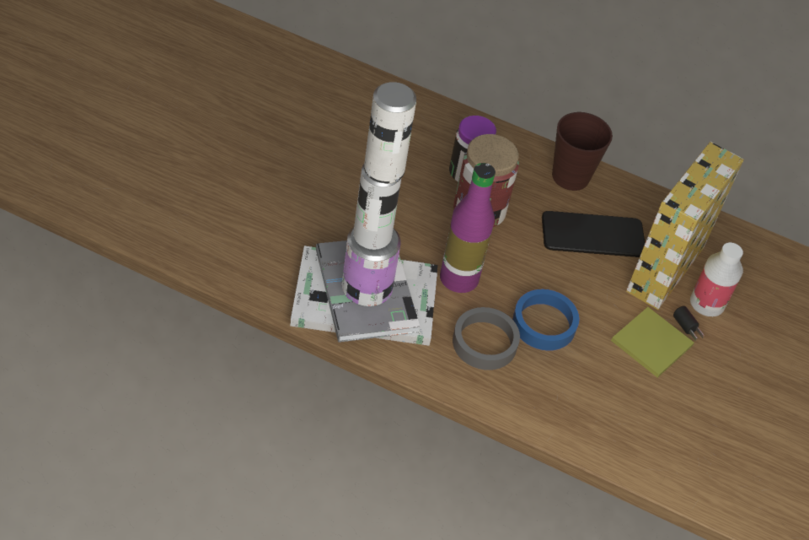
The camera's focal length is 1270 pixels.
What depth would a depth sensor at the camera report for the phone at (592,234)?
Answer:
Looking through the camera, the phone at (592,234) is about 199 cm away.
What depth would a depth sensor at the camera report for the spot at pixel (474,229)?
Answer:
Looking through the camera, the spot at pixel (474,229) is about 178 cm away.
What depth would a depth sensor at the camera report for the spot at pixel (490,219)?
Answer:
Looking through the camera, the spot at pixel (490,219) is about 179 cm away.
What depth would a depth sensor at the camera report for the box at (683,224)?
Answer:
Looking through the camera, the box at (683,224) is about 178 cm away.
